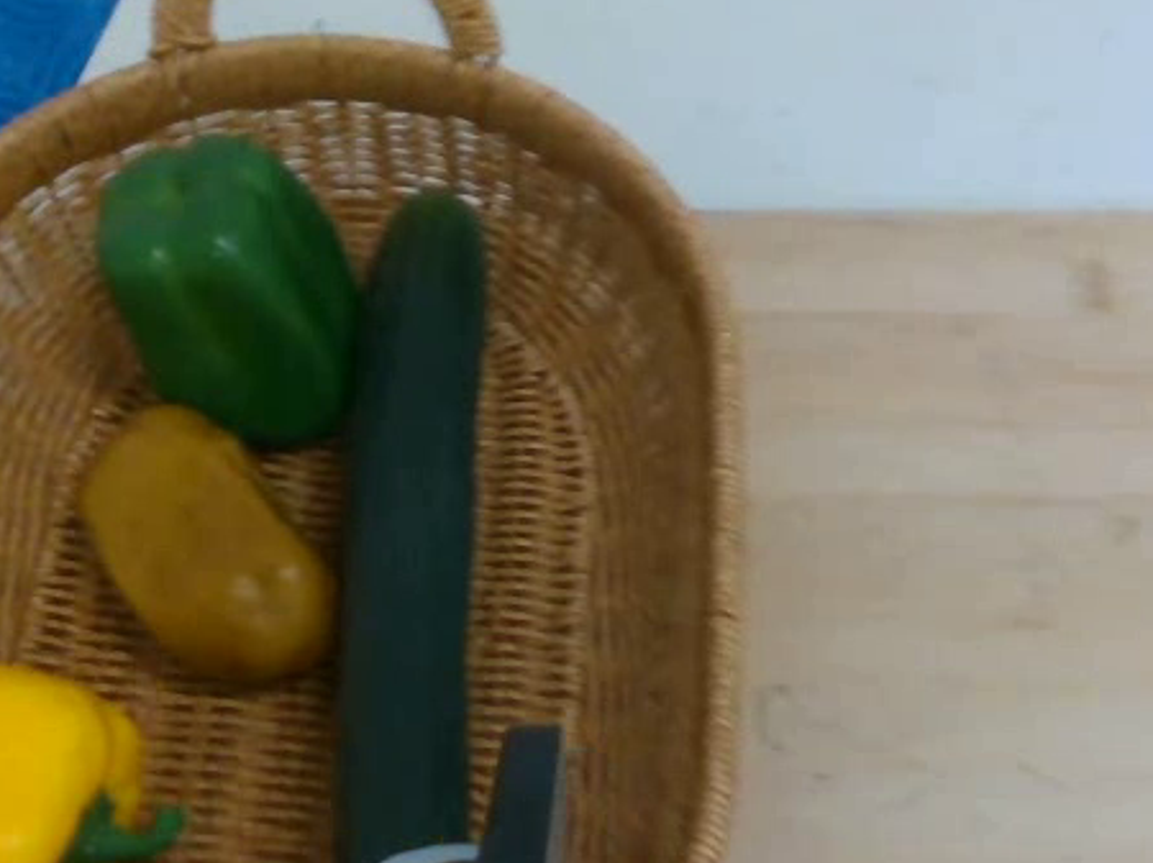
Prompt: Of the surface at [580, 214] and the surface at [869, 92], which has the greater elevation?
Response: The surface at [580, 214].

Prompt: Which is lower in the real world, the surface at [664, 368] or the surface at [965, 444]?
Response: The surface at [965, 444].

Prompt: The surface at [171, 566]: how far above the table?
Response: 2.1 inches.

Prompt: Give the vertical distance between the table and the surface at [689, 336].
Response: 2.4 inches.

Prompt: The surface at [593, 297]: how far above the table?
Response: 0.9 inches.

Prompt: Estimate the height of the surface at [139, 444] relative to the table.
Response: 2.2 inches.

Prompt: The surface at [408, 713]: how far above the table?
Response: 2.2 inches.

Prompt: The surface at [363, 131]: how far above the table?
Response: 2.1 inches.

